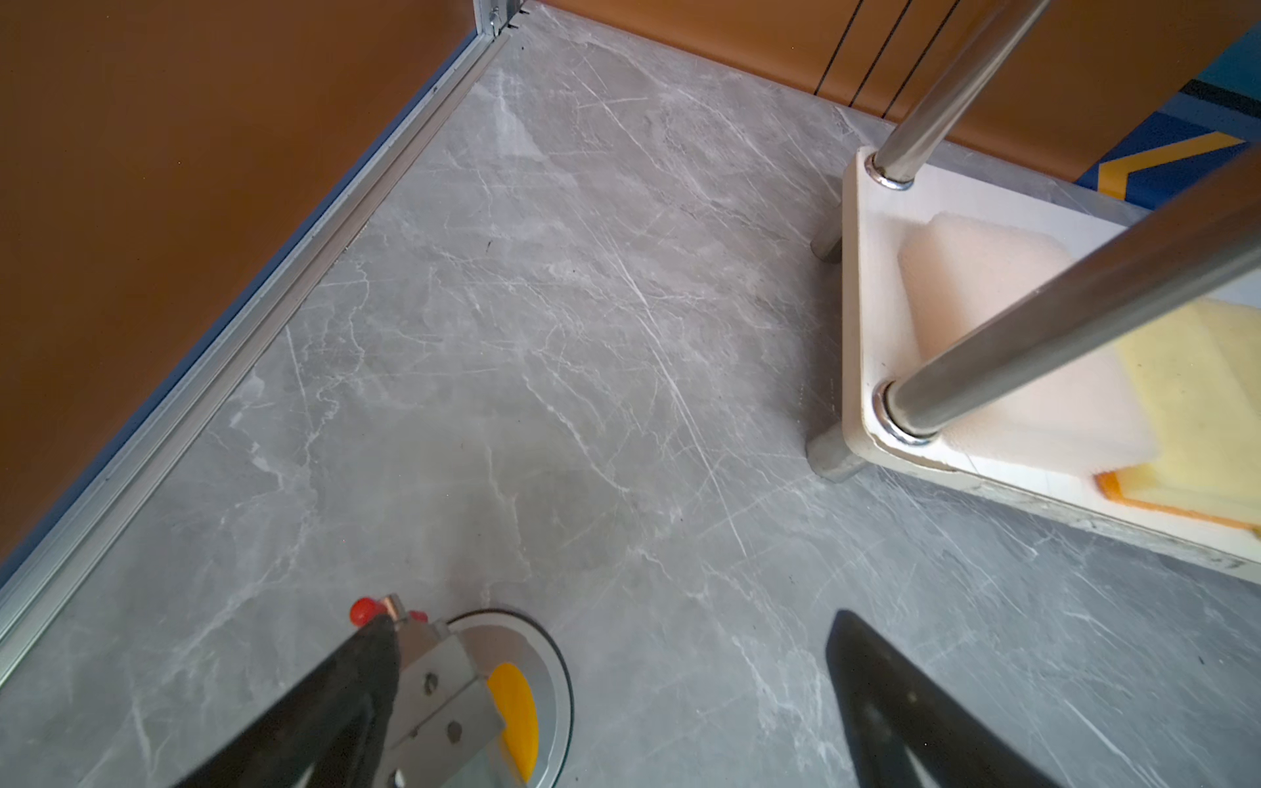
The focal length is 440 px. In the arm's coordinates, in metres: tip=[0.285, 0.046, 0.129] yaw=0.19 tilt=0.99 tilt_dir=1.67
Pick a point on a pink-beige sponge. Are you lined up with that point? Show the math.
Pink-beige sponge: at (988, 274)
Where the gripper would land if lowered straight down: (574, 648)
Error right in the image ≈ 0.175 m
Error up in the image ≈ 0.136 m
Image right, in the arm's axes = (cos(yaw), sin(yaw)) = (cos(0.19), sin(0.19)) = (0.982, 0.189)
Image up, in the arm's axes = (-sin(yaw), cos(yaw)) = (-0.189, 0.982)
Move = error right × image right + error up × image up = 0.175 × (0.982, 0.189) + 0.136 × (-0.189, 0.982) = (0.146, 0.167) m
Target = tip + move = (0.285, 0.046) + (0.146, 0.167) = (0.431, 0.213) m
Distance to move = √(0.146² + 0.167²) = 0.222 m
Lined up (within 0.02 m)? 0.222 ≥ 0.02, so no
